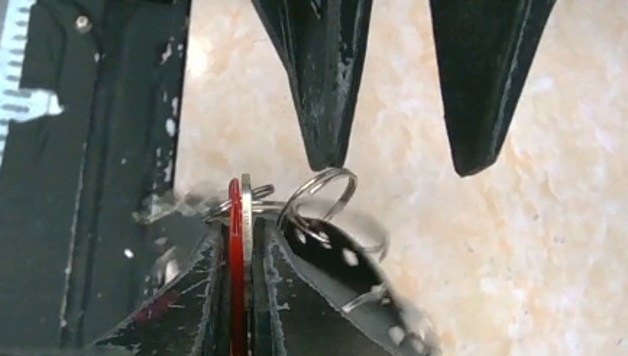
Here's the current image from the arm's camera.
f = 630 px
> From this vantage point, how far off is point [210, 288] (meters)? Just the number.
0.099
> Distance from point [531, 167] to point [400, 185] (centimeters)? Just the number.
12.1
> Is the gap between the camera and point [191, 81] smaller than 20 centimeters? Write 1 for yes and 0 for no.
0
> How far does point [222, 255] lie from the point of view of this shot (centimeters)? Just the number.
11.8
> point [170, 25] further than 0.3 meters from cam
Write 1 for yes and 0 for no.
1
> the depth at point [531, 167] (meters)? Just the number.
0.533
